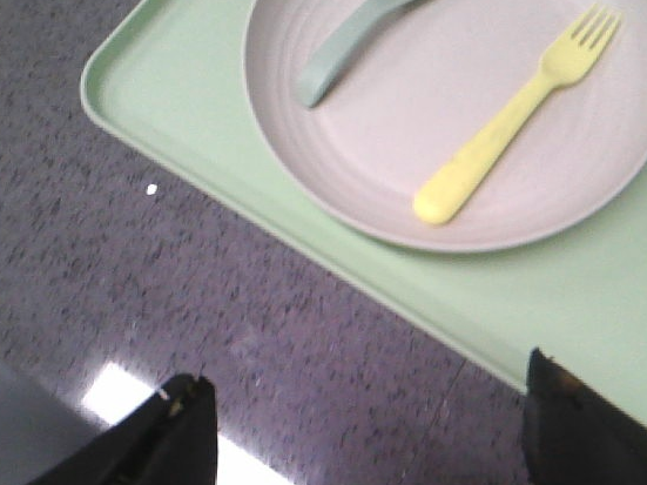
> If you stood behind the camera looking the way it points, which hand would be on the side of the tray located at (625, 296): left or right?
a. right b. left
a
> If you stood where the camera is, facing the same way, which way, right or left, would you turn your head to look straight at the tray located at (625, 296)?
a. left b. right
b
